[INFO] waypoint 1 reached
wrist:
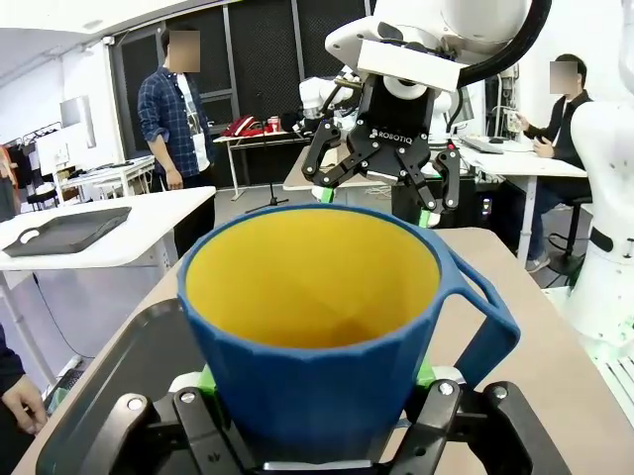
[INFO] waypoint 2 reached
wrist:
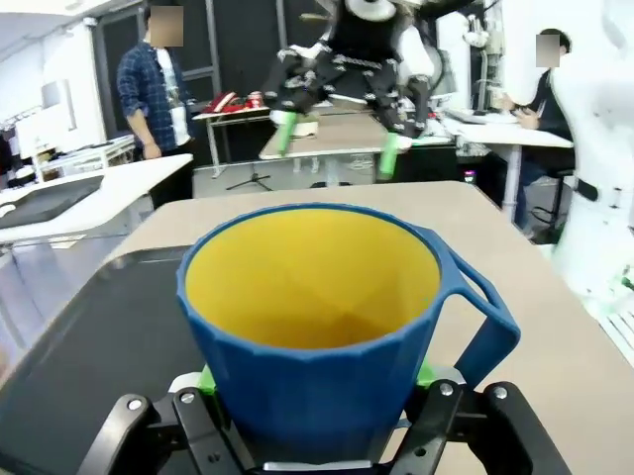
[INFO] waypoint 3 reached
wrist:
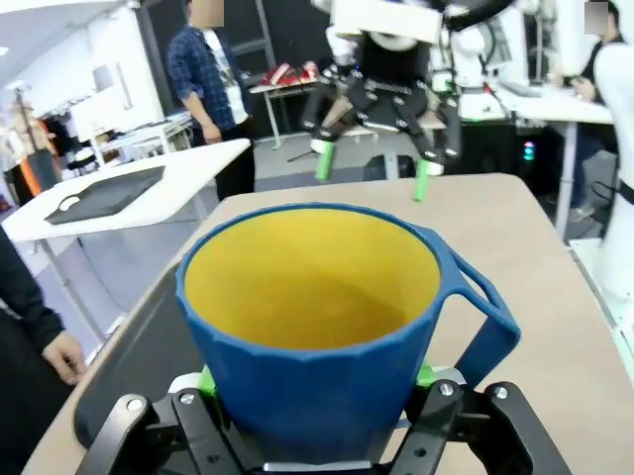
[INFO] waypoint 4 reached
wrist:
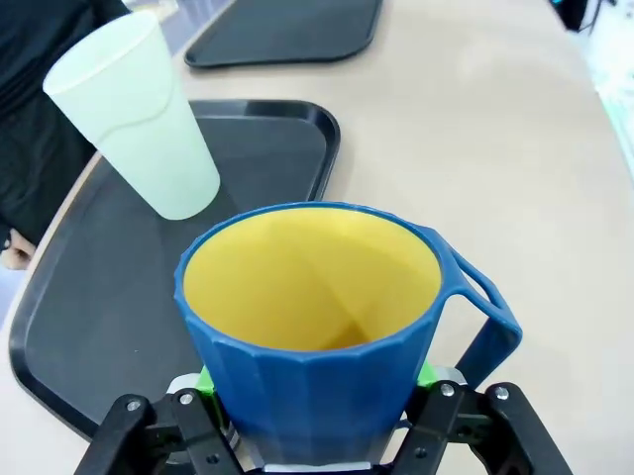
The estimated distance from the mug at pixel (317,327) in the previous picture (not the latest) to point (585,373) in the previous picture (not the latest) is 0.28 m.
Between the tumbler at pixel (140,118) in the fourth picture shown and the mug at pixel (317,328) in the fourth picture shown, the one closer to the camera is the mug.
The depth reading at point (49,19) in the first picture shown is 2.64 m.
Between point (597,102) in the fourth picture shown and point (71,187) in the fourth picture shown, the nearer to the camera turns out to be point (597,102) in the fourth picture shown.
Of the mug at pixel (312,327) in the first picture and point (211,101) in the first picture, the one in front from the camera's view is the mug at pixel (312,327) in the first picture.
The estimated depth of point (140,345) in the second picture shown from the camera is 0.30 m.
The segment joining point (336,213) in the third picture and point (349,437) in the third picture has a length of 0.07 m.
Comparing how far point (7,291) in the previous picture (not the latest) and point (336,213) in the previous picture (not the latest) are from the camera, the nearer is point (336,213) in the previous picture (not the latest).
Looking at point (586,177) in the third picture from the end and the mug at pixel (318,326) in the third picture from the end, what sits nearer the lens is the mug at pixel (318,326) in the third picture from the end.
